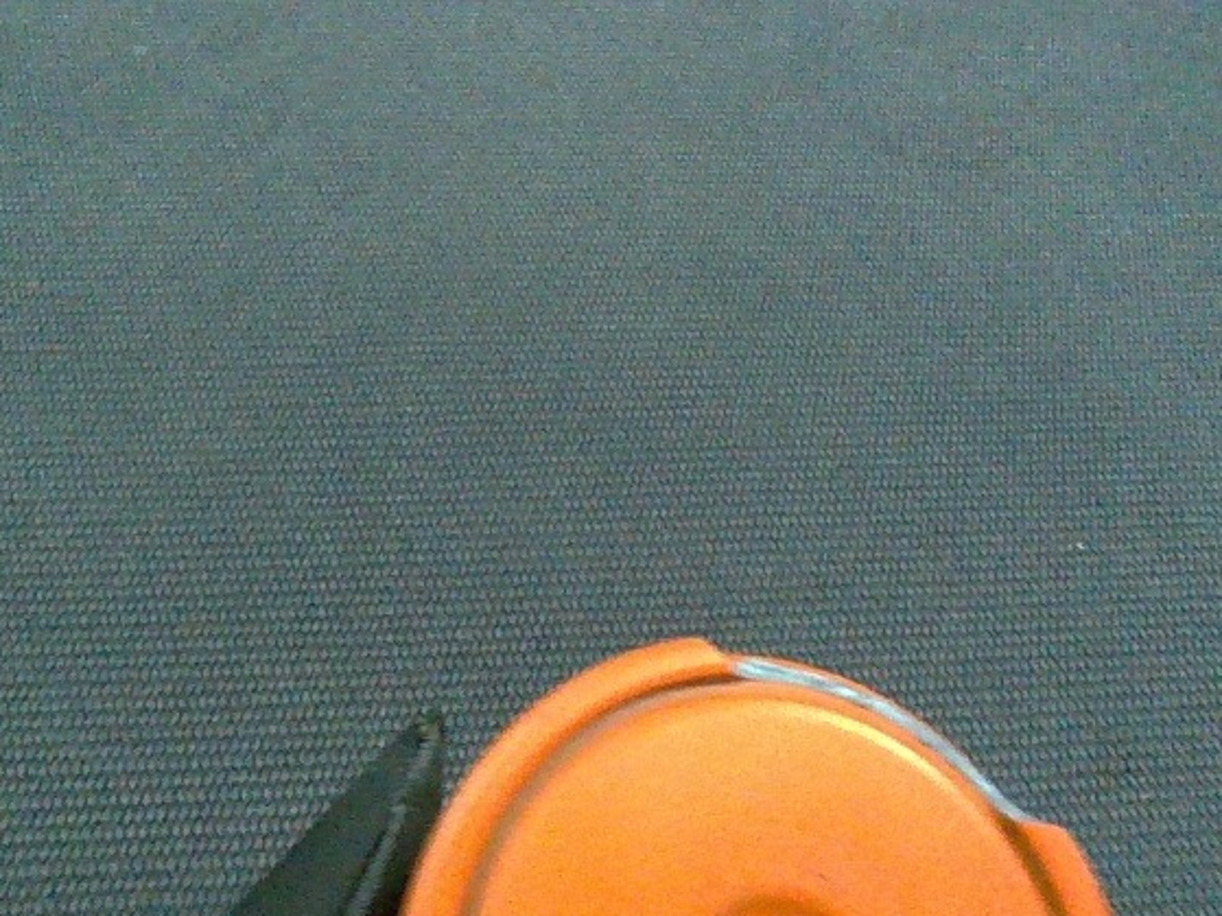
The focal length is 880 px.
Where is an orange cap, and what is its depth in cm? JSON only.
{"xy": [713, 851], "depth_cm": 6.5}
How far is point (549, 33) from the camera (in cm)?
23.4
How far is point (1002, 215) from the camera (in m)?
0.208
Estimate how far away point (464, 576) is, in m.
0.152
